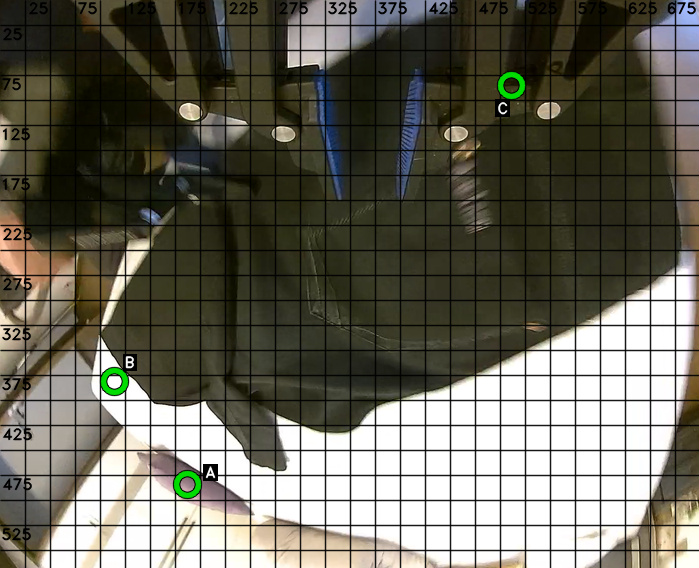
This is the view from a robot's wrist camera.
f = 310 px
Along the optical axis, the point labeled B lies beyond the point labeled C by 64.4 centimeters.
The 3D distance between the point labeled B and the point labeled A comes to 44.8 centimeters.
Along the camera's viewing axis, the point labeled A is 81.5 centimeters out.
